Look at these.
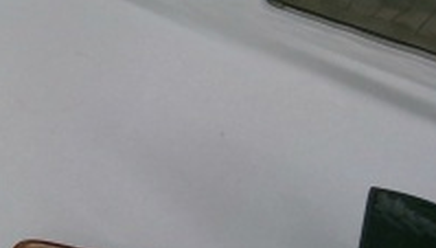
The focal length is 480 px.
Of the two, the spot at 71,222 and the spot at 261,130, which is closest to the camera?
Comparing the spot at 71,222 and the spot at 261,130, the smaller distance from the camera belongs to the spot at 71,222.
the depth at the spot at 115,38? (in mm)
From the look of it, the spot at 115,38 is 224 mm from the camera.
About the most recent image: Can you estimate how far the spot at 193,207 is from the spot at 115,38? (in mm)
The vector from the spot at 115,38 to the spot at 193,207 has a length of 103 mm.
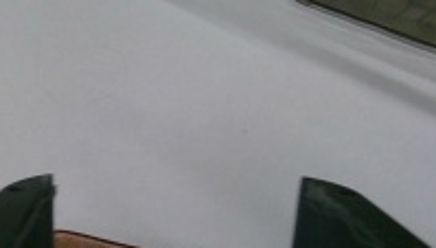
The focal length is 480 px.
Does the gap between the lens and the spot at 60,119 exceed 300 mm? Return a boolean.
false
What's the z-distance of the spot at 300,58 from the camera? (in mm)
The z-distance from the camera to the spot at 300,58 is 213 mm.
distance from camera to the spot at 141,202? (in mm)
In camera coordinates, the spot at 141,202 has a depth of 168 mm.
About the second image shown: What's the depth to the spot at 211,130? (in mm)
The spot at 211,130 sits 189 mm from the camera.
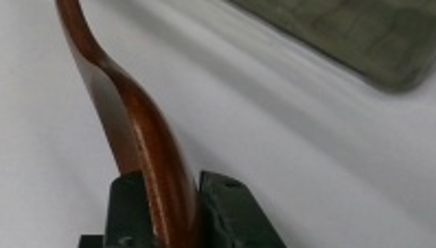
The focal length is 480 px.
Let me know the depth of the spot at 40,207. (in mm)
The spot at 40,207 appears at a camera distance of 137 mm.
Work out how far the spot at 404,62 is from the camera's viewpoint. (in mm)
From the lens, the spot at 404,62 is about 157 mm away.
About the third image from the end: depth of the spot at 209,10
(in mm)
From the look of it, the spot at 209,10 is 235 mm from the camera.
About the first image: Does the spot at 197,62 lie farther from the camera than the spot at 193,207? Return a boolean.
true
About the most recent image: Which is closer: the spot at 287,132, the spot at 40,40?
Depth-wise, of the spot at 287,132 and the spot at 40,40, the nearer is the spot at 287,132.
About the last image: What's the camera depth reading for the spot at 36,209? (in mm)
The estimated depth of the spot at 36,209 from the camera is 137 mm.
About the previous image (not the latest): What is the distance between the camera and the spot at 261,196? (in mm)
Looking through the camera, the spot at 261,196 is about 168 mm away.
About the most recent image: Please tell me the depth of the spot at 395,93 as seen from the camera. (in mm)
The distance between the lens and the spot at 395,93 is 164 mm.
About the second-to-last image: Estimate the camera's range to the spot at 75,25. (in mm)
The distance between the lens and the spot at 75,25 is 239 mm.
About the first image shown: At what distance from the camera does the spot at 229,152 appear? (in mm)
Measured from the camera, the spot at 229,152 is 175 mm away.
